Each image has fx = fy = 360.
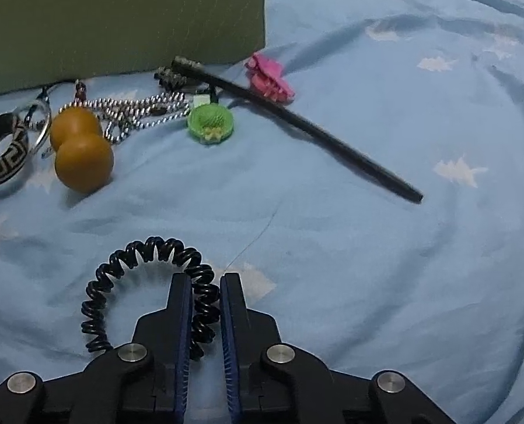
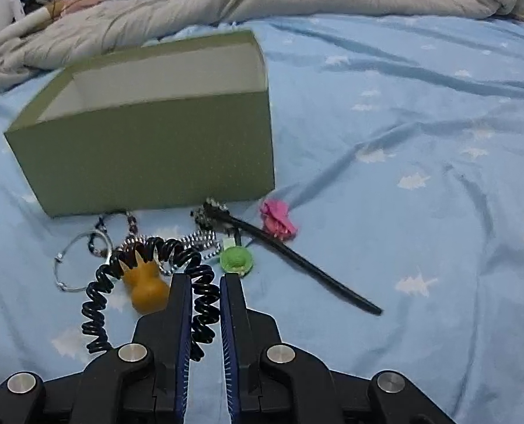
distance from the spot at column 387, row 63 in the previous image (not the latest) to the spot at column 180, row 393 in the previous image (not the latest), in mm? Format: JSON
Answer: {"answer_mm": 246}
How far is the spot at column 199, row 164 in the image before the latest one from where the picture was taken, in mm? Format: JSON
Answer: {"answer_mm": 169}
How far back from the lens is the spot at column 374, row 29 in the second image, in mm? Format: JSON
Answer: {"answer_mm": 663}
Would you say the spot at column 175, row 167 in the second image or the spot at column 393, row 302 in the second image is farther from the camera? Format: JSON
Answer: {"answer": "spot at column 175, row 167 in the second image"}
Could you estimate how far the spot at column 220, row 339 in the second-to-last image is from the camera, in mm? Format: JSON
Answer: {"answer_mm": 125}
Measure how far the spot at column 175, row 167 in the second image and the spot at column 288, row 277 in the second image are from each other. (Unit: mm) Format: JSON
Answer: {"answer_mm": 135}
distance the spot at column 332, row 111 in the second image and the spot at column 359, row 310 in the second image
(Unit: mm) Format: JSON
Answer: {"answer_mm": 271}
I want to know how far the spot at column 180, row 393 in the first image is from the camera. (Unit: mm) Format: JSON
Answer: {"answer_mm": 72}
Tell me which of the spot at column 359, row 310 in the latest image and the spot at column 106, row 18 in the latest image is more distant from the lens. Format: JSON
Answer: {"answer": "spot at column 106, row 18 in the latest image"}
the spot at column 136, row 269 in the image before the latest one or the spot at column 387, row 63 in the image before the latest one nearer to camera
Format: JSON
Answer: {"answer": "spot at column 136, row 269 in the image before the latest one"}
